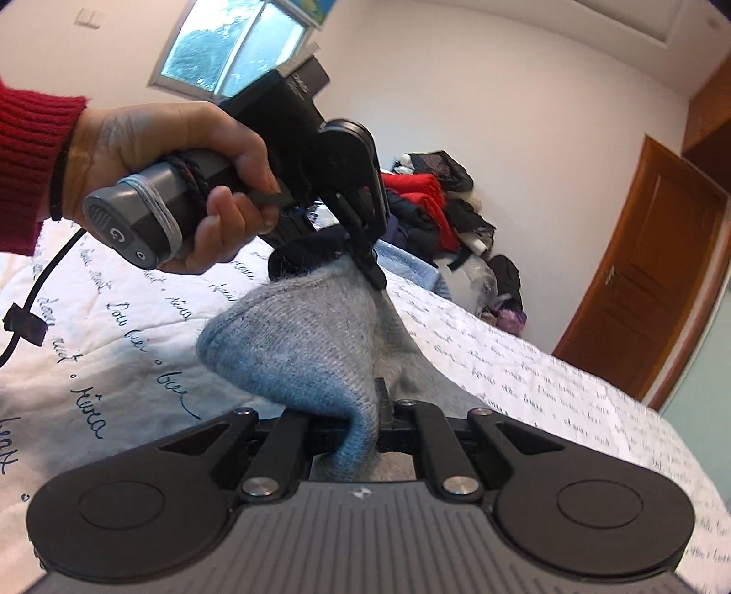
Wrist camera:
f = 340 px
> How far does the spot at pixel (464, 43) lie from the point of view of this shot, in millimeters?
approximately 2116 millimeters
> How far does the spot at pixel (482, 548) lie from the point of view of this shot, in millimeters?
approximately 40 millimeters
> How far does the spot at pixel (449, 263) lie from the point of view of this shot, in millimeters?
approximately 2026 millimeters
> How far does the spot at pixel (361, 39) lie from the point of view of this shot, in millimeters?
approximately 2438 millimeters
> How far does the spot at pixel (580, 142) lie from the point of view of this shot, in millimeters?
approximately 1919 millimeters
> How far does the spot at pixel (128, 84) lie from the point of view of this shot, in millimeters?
approximately 1306 millimeters
